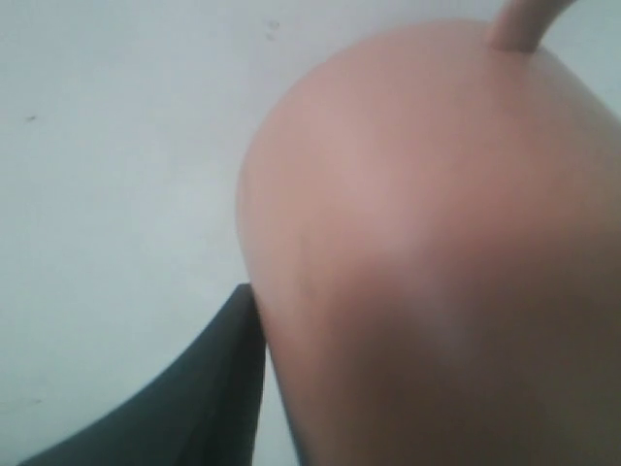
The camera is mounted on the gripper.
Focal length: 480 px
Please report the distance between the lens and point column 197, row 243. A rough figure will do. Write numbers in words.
Fourteen centimetres
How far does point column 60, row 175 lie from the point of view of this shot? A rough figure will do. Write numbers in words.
Twelve centimetres
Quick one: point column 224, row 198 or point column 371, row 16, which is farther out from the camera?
Point column 224, row 198
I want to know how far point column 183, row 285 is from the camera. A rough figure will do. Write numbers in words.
Fifteen centimetres
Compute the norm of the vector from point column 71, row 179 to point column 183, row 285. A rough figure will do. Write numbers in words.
Five centimetres
